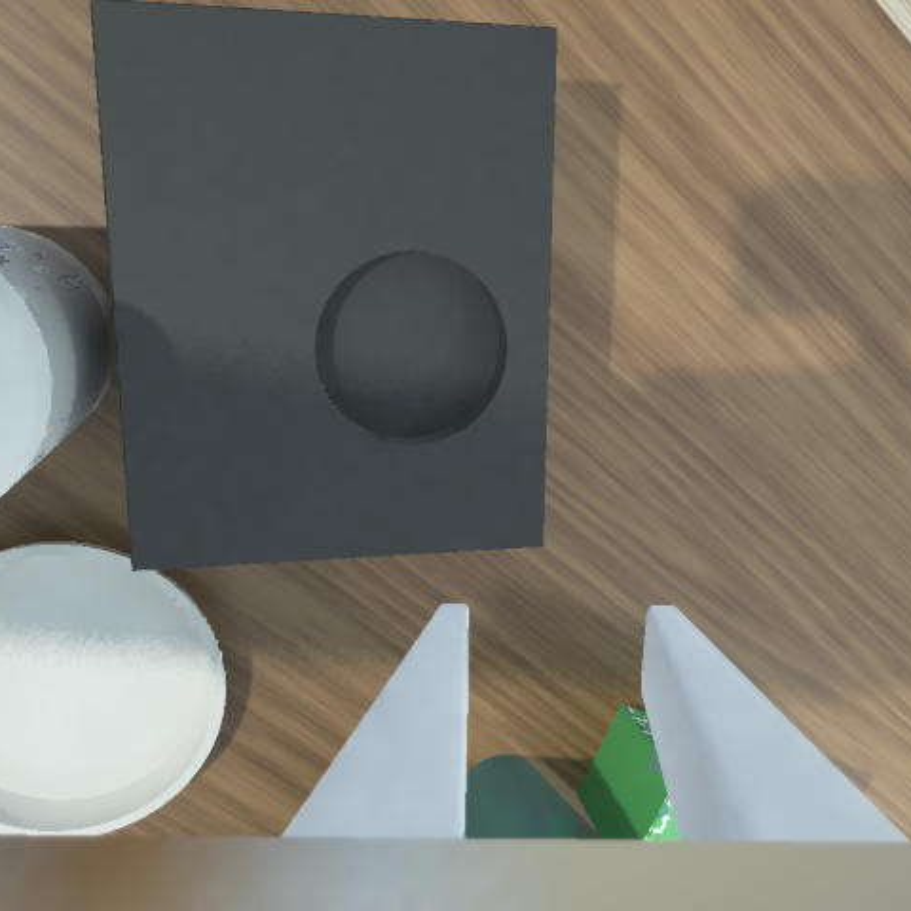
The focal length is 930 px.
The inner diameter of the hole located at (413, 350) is 4.3 cm.
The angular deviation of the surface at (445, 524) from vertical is 90 deg.
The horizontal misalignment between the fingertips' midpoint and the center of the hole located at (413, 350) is 2.8 cm.
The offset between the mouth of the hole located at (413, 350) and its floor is 0.8 cm.
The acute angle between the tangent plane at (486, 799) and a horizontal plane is 90 deg.
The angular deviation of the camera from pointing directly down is 17 deg.
